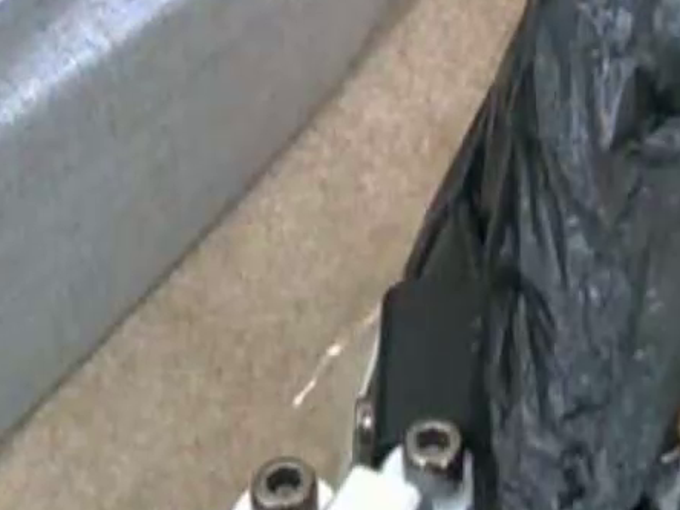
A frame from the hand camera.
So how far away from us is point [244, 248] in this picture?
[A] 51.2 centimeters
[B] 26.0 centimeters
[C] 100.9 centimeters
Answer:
A
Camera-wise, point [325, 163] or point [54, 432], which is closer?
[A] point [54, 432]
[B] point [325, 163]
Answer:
A
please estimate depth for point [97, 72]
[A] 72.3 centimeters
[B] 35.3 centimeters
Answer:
B
